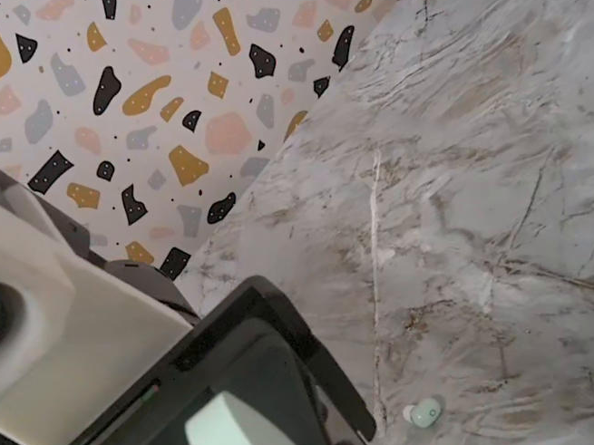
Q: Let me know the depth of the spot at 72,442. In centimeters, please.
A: It's roughly 15.2 centimeters from the lens.
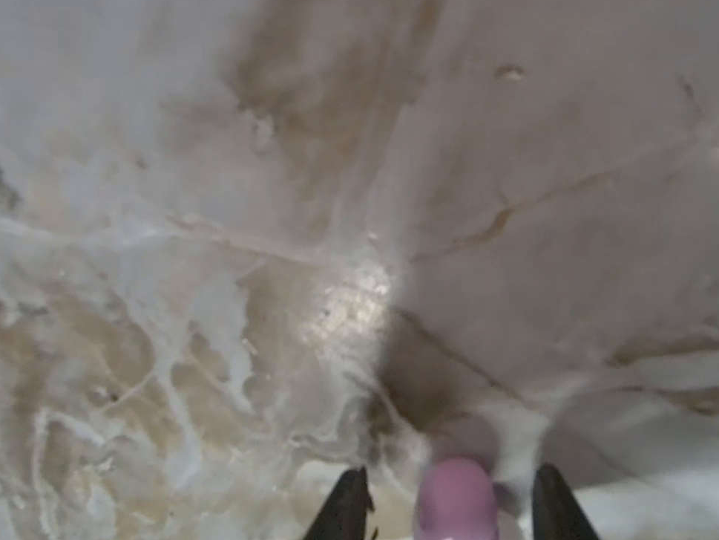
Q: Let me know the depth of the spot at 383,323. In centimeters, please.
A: It's roughly 8.9 centimeters from the lens.
